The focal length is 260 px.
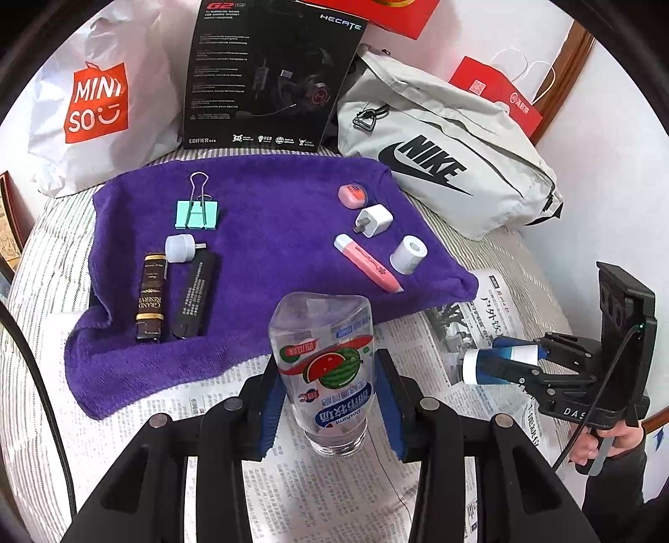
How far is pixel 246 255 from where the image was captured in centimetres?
21.8

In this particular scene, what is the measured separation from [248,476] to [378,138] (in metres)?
0.411

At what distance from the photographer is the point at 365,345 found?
9.9 cm

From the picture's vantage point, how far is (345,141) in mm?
353

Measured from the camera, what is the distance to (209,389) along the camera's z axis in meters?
0.155

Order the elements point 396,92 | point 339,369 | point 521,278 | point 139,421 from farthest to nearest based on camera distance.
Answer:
point 521,278, point 396,92, point 139,421, point 339,369

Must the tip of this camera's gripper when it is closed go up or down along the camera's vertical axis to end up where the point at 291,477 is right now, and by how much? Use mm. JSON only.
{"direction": "down", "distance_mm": 91}

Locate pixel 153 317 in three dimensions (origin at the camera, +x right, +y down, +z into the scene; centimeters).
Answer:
(-12.9, 2.0, 15.3)

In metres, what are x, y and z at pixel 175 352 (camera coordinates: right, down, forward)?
(-0.092, 0.037, 0.129)

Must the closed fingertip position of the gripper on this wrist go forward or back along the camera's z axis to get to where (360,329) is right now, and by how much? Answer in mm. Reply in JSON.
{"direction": "back", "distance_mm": 34}

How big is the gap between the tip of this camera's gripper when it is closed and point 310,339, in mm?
43

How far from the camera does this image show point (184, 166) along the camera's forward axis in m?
0.217

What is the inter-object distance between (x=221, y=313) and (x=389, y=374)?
139 millimetres

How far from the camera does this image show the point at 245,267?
21.1 centimetres

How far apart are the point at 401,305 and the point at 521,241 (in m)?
0.475

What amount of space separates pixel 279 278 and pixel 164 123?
0.266 metres

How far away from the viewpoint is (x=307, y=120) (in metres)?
0.310

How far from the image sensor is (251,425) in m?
0.071

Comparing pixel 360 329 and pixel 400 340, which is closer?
pixel 360 329

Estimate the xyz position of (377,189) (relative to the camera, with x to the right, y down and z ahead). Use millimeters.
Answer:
(61, -132, 315)

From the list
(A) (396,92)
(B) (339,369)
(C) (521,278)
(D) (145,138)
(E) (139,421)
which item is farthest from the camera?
(C) (521,278)

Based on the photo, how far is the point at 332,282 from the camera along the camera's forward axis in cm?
23.1

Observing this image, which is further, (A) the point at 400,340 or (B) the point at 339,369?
(A) the point at 400,340

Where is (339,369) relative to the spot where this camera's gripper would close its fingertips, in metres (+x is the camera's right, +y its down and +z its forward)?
(0.004, -0.005, -0.036)

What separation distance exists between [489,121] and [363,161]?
0.715 ft

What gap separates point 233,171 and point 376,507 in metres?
0.340

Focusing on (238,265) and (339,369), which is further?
(238,265)
